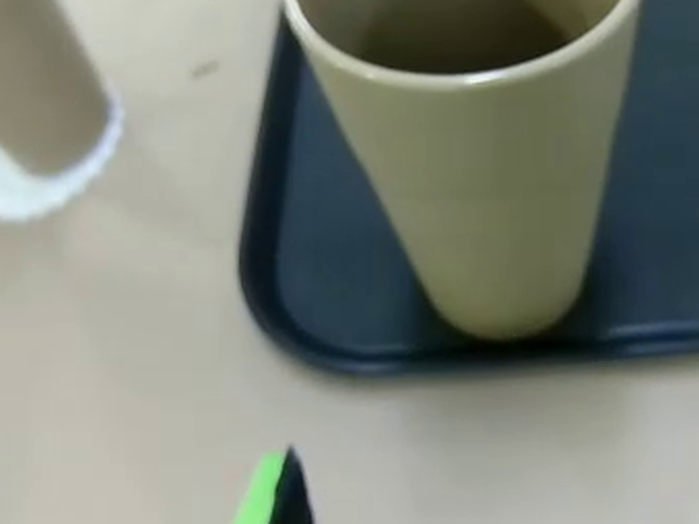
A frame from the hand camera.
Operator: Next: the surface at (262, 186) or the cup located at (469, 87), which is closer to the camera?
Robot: The cup located at (469, 87)
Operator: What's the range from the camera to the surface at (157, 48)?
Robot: 0.411 meters
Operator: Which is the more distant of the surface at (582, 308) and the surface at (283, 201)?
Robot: The surface at (283, 201)
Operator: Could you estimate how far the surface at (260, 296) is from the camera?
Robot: 0.305 meters
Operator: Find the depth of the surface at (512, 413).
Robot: 0.269 meters
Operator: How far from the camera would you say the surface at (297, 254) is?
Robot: 0.321 meters
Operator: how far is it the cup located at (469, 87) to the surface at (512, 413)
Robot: 0.162 meters
